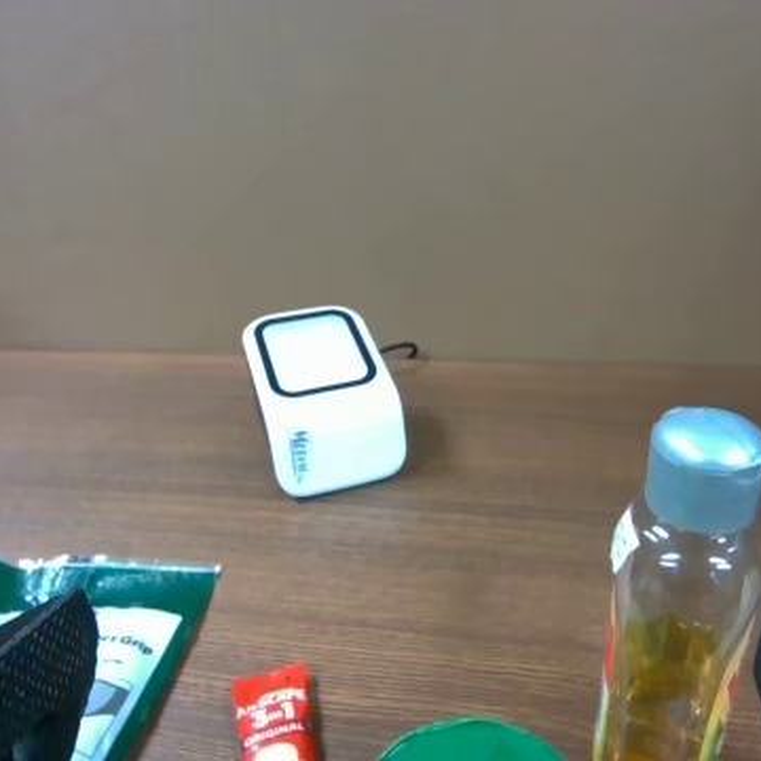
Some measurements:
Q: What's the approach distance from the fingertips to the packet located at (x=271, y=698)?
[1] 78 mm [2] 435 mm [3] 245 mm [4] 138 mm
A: 4
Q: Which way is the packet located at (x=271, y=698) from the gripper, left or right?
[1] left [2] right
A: 1
